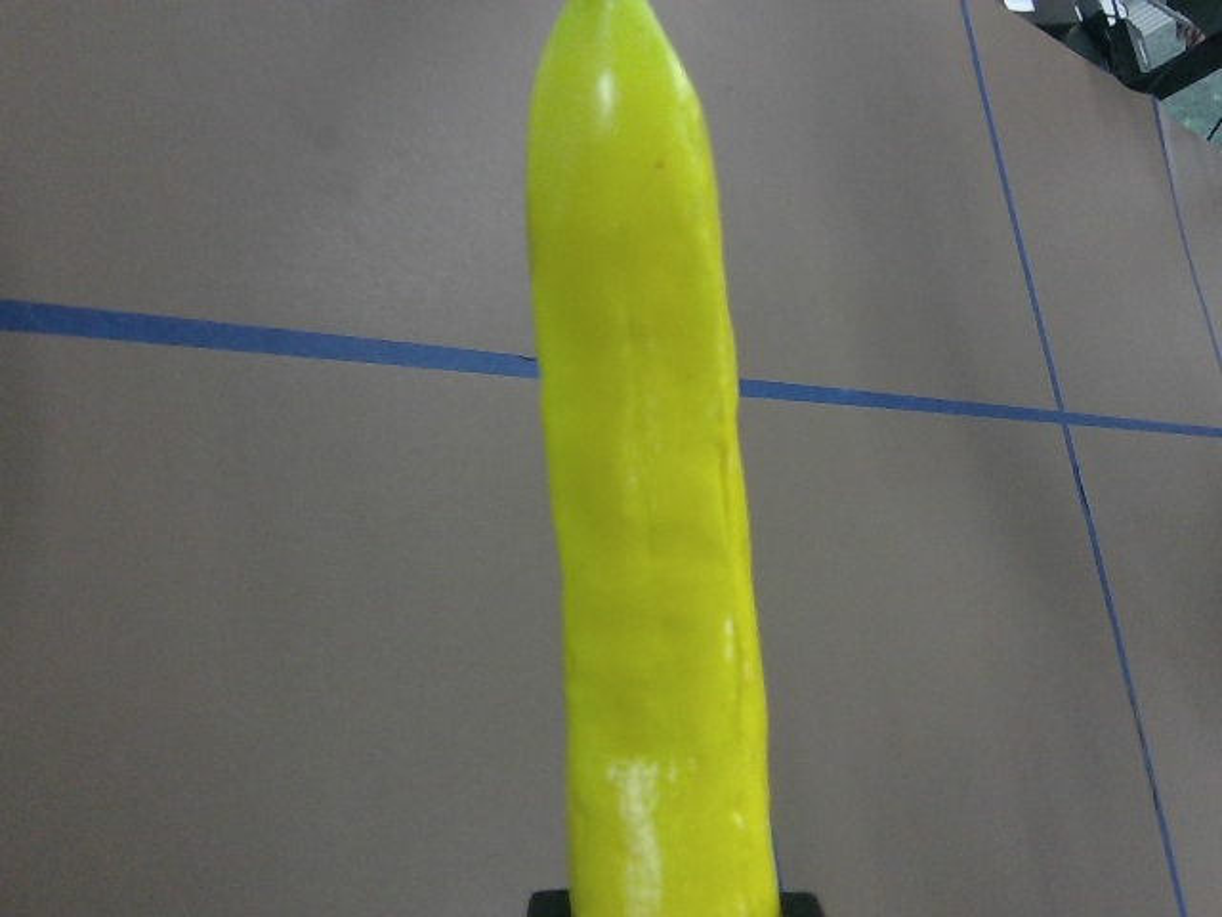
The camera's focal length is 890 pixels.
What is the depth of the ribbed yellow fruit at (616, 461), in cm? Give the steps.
Actual span: about 3.2 cm
Endpoints: (549, 466), (738, 454)
Span in pixels = sqrt((738 - 549)^2 + (466 - 454)^2) = 189 px
Depth = focal length * actual span / span in pixels = 890 * 3.2 / 189 = 15.1 cm
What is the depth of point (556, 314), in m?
0.144
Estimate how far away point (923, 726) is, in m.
0.498
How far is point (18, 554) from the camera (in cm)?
26.2
